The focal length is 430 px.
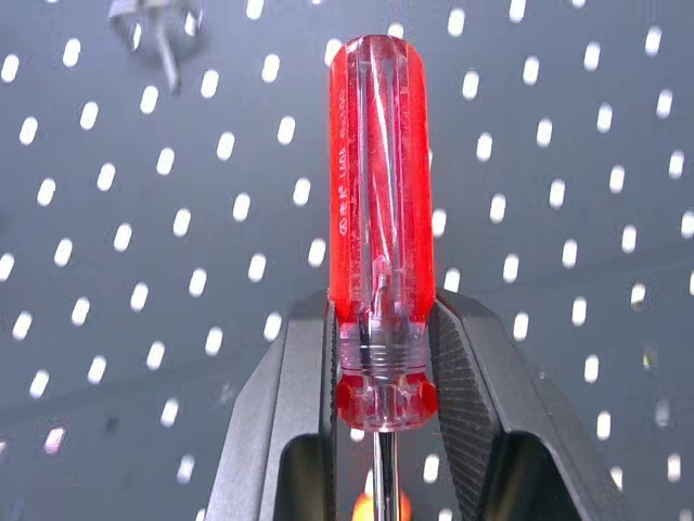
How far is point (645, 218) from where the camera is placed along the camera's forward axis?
0.157m

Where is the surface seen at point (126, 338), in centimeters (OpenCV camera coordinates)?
(-8.2, 2.8, 15.9)

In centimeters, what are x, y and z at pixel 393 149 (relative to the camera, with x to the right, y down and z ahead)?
(1.0, -2.5, 9.3)

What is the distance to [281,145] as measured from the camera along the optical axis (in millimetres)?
161

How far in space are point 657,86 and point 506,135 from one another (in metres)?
0.060

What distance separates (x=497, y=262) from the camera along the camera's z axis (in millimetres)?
159

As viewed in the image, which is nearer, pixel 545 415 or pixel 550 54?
pixel 545 415

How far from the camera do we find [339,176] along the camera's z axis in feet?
0.319

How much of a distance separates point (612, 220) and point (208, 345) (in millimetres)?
157

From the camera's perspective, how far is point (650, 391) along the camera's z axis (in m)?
0.156

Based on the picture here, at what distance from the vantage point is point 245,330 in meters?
0.158

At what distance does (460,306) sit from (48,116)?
0.558 feet

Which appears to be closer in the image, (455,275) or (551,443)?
(551,443)

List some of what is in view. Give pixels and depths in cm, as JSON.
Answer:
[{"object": "red-handled screwdriver", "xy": [382, 217], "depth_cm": 9.2}]

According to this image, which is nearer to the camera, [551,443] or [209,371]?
[551,443]

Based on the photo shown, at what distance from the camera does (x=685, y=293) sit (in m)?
0.155

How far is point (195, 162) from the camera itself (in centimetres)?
16.1

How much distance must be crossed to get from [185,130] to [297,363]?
126 mm
